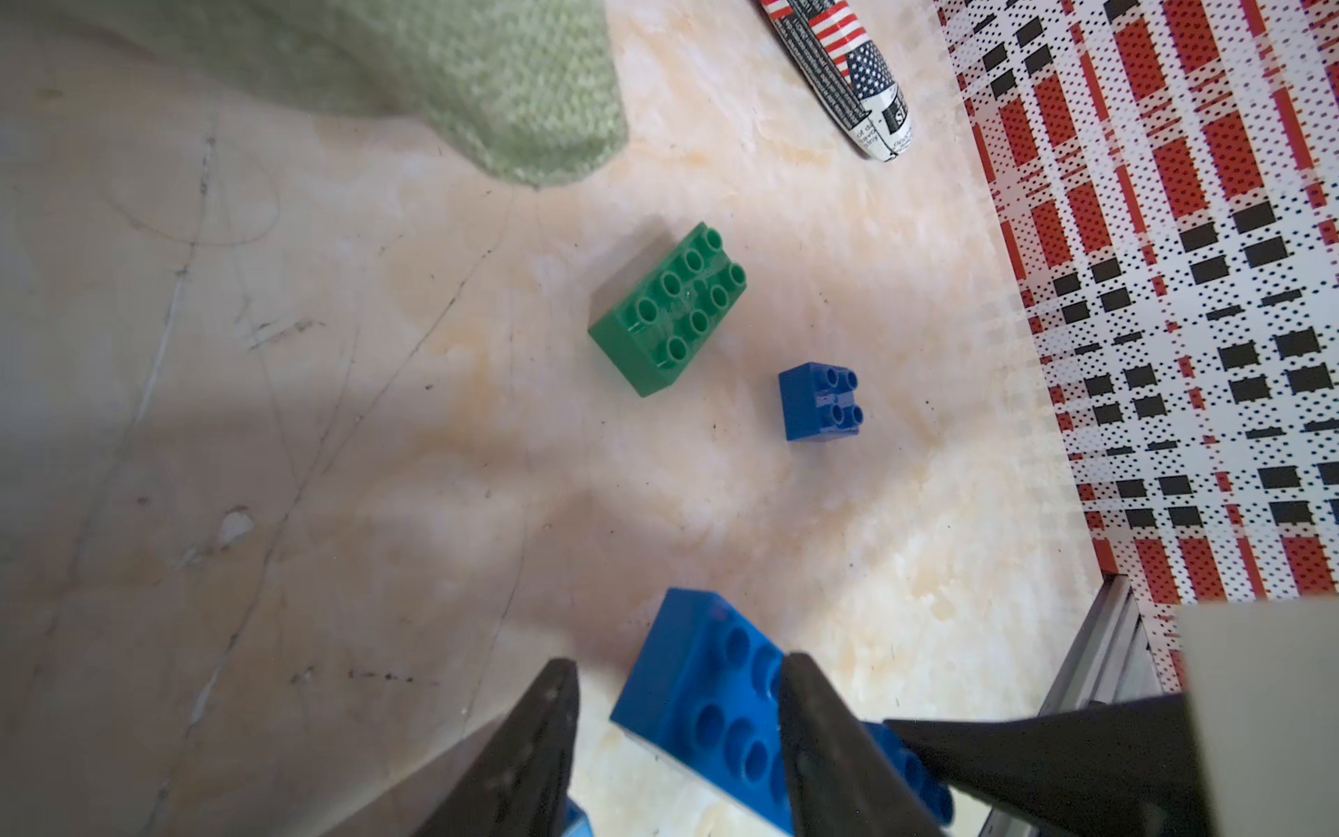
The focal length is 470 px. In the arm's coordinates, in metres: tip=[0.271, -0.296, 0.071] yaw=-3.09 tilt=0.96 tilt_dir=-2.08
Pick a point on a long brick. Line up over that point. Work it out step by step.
Long brick: at (711, 696)
Where the gripper would land: (659, 675)
Offset right in the image ~ 0.012 m
Offset up in the image ~ -0.005 m
Image right, in the arm's axes = (cos(yaw), sin(yaw)) = (cos(-3.09), sin(-3.09)) = (-0.999, -0.052)
Image up, in the arm's axes = (-sin(yaw), cos(yaw)) = (0.052, -0.999)
Move = offset right * image right + offset up * image up = 0.012 * (-0.999, -0.052) + (-0.005) * (0.052, -0.999) = (-0.012, 0.004) m
New position = tip + move = (0.271, -0.296) + (-0.012, 0.004) = (0.259, -0.292) m
Distance to move = sqrt((-0.012)**2 + 0.004**2) = 0.013 m
Lined up to begin with (within 0.02 m)? 0.013 < 0.02, so yes
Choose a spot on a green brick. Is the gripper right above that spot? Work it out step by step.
Green brick: at (671, 308)
Where the gripper would land: (659, 675)
Offset right in the image ~ 0.027 m
Offset up in the image ~ 0.105 m
Image right, in the arm's axes = (cos(yaw), sin(yaw)) = (cos(-3.09), sin(-3.09)) = (-0.999, -0.052)
Image up, in the arm's axes = (-sin(yaw), cos(yaw)) = (0.052, -0.999)
Move = offset right * image right + offset up * image up = 0.027 * (-0.999, -0.052) + 0.105 * (0.052, -0.999) = (-0.022, -0.106) m
New position = tip + move = (0.271, -0.296) + (-0.022, -0.106) = (0.249, -0.402) m
Distance to move = sqrt((-0.022)**2 + (-0.106)**2) = 0.108 m
Lined up (within 0.02 m)? 0.108 >= 0.02, so no
